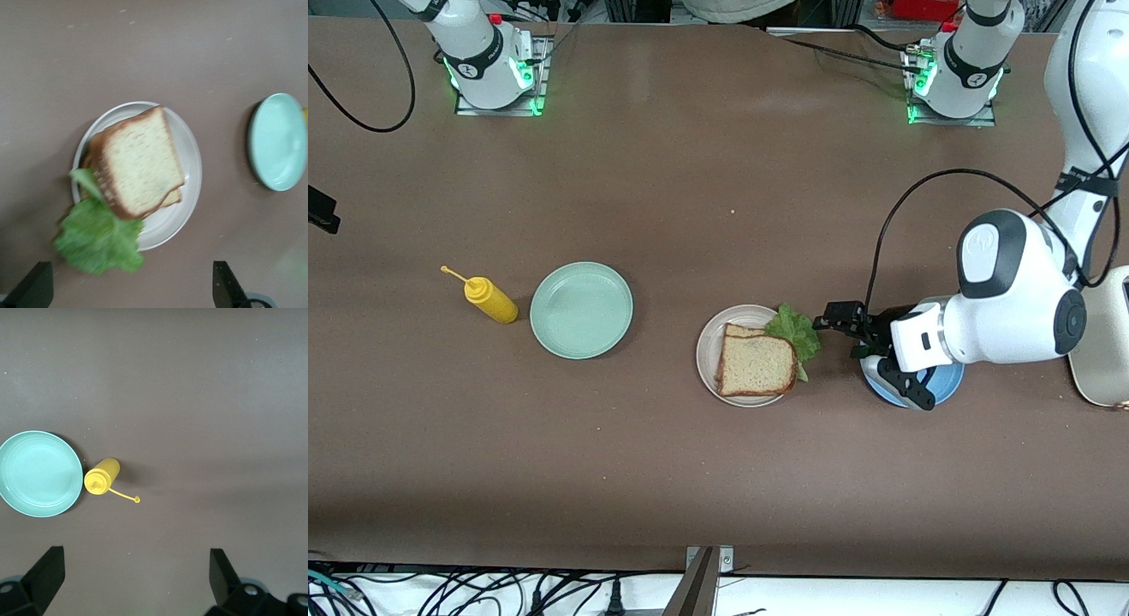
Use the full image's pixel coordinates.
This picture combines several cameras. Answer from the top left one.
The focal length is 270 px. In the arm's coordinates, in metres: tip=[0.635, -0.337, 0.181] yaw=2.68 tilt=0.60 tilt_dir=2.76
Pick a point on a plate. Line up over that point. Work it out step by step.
Plate: at (191, 176)
Going straight down, the gripper lands at: (51, 212)
Gap right in the picture: about 0.207 m
Gap up in the picture: about 0.031 m
Picture right, in the arm's axes = (cos(yaw), sin(yaw)) = (cos(2.68), sin(2.68)) = (-0.895, 0.445)
Picture up, in the arm's axes = (-sin(yaw), cos(yaw)) = (-0.445, -0.895)
Move = gap right * picture right + gap up * picture up = 0.207 * (-0.895, 0.445) + 0.031 * (-0.445, -0.895) = (-0.199, 0.064) m
Goal = tip + move = (0.635, -0.337) + (-0.199, 0.064) = (0.436, -0.273) m
Length of the move = sqrt((-0.199)^2 + 0.064^2) = 0.209 m
Already lined up (within 0.02 m)? 0.209 >= 0.02, so no
